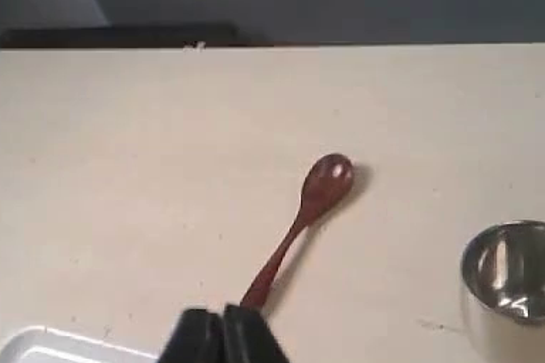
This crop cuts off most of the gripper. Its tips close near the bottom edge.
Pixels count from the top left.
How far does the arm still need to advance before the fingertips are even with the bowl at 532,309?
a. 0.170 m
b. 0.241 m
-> b. 0.241 m
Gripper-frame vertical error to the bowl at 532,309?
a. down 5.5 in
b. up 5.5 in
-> a. down 5.5 in
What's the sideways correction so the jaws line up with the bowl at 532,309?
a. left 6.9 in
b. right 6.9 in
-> b. right 6.9 in
